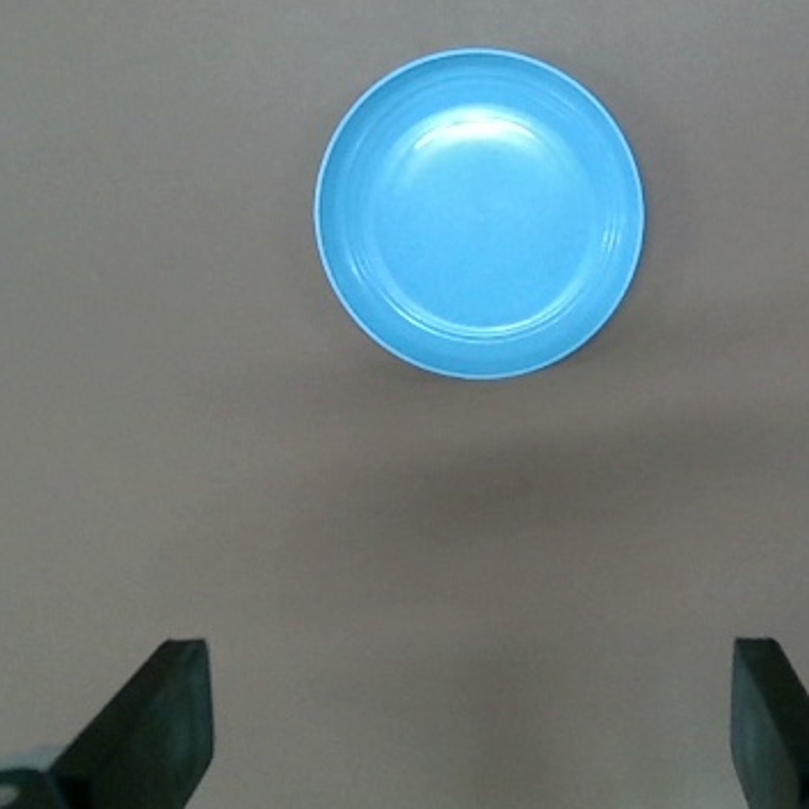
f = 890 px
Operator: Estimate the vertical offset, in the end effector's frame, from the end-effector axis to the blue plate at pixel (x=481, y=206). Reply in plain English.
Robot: The gripper's vertical error to the blue plate at pixel (x=481, y=206), expressed in its own frame, is 4.0 in up.
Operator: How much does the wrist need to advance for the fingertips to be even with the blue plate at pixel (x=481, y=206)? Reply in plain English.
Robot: Only counting the approach direction, the blue plate at pixel (x=481, y=206) is forward of the fingertip plane by 15.3 in.
